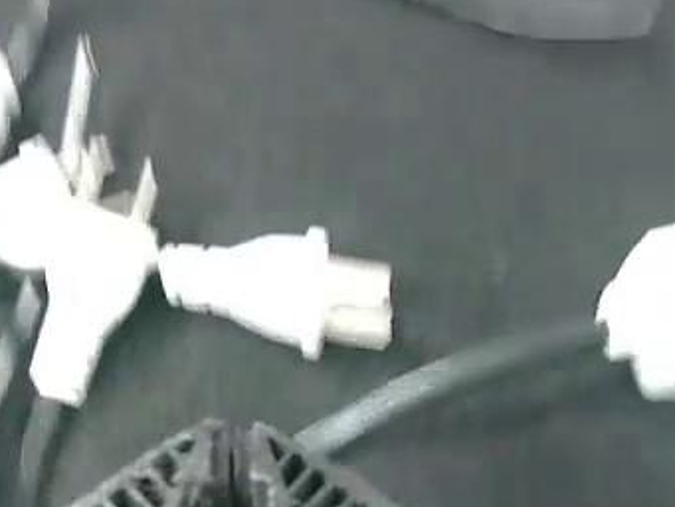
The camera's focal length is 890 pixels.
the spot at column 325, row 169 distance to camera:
0.230 meters.
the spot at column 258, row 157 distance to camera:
0.233 meters.
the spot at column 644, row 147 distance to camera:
0.231 meters.
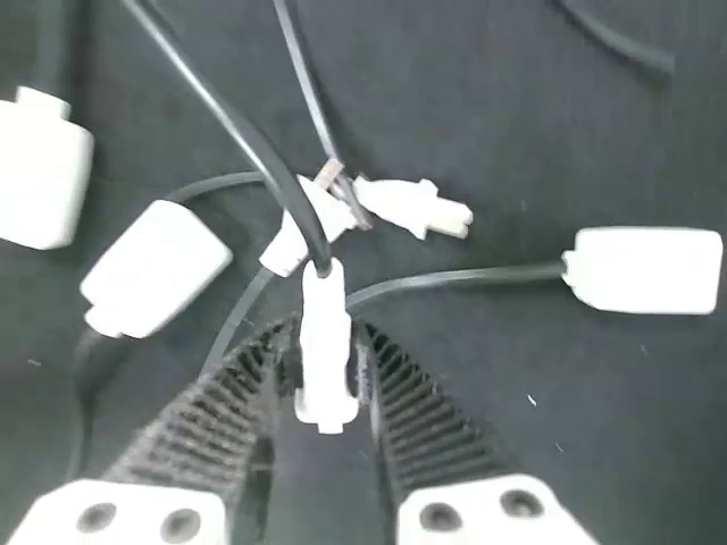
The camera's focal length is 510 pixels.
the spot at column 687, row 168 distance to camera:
0.205 meters.
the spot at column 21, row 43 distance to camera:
0.195 meters.
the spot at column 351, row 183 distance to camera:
0.202 meters.
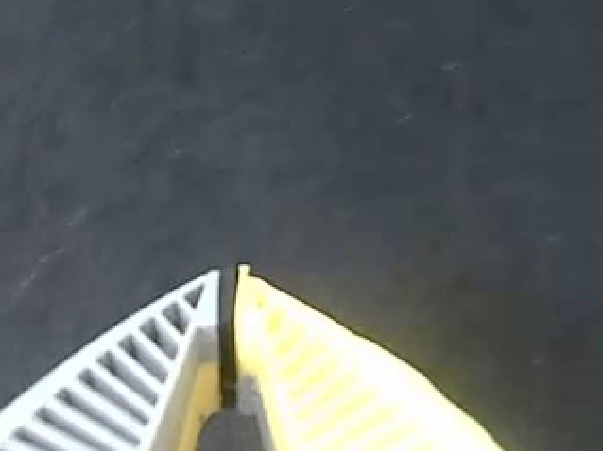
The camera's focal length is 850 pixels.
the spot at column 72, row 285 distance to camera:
0.195 meters.
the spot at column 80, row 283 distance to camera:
0.195 meters.
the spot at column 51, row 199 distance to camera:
0.204 meters.
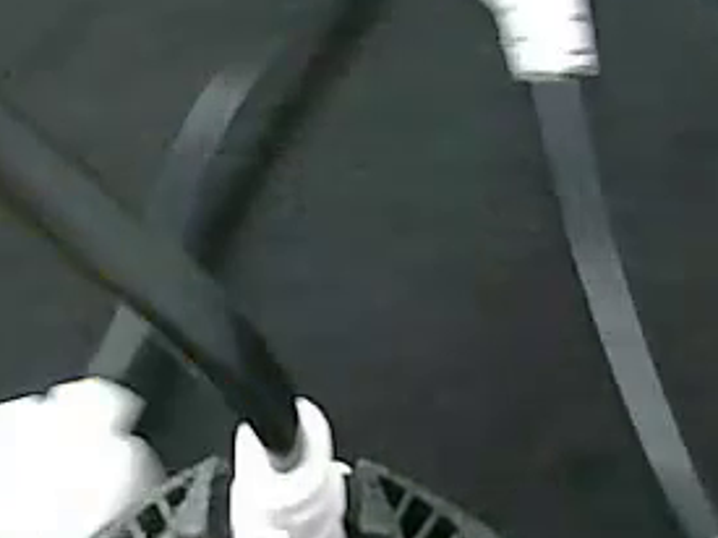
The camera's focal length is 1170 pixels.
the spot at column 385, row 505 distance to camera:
0.126 meters.
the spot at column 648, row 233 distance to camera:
0.225 meters.
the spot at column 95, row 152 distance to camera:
0.250 meters.
